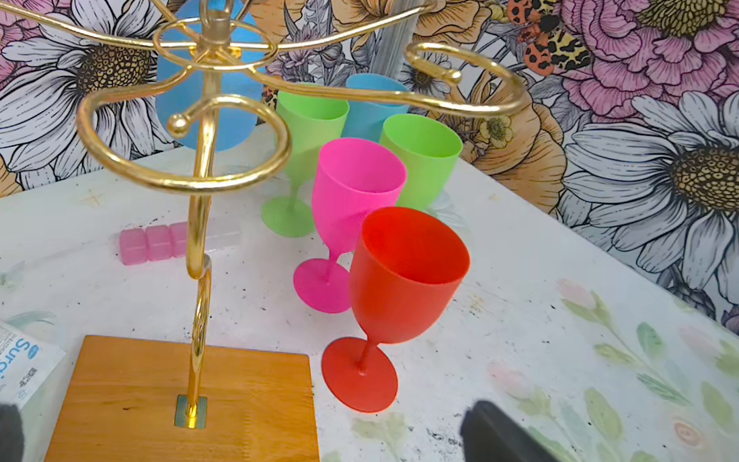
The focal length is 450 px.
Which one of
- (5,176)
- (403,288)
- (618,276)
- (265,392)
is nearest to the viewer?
(403,288)

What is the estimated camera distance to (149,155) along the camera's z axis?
637 millimetres

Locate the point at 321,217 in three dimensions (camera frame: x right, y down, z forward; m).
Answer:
(-0.049, -0.013, 0.449)

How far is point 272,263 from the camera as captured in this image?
544 millimetres

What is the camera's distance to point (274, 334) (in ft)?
1.560

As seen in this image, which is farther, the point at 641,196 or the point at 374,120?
the point at 641,196

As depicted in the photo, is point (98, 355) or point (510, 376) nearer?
point (98, 355)

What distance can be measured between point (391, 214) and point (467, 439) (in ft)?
0.985

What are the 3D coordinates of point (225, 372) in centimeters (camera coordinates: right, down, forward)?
(-13.1, 11.9, 40.6)

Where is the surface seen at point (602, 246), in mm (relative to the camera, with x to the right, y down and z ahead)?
(348, 15, 844)

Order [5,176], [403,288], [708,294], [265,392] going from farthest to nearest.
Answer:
[708,294] > [5,176] > [265,392] > [403,288]

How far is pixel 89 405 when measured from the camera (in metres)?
0.343

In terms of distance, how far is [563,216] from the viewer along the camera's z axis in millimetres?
864

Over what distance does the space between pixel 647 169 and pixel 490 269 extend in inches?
11.41

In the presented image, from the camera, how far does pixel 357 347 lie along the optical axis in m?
0.497

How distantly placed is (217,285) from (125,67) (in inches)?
11.91

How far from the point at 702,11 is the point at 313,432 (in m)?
0.667

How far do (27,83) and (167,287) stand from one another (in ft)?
0.941

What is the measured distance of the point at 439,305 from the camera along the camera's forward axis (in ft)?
1.224

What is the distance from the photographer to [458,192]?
766 millimetres

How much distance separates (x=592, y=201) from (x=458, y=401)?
463 millimetres

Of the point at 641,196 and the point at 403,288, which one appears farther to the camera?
the point at 641,196

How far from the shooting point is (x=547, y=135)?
834 millimetres
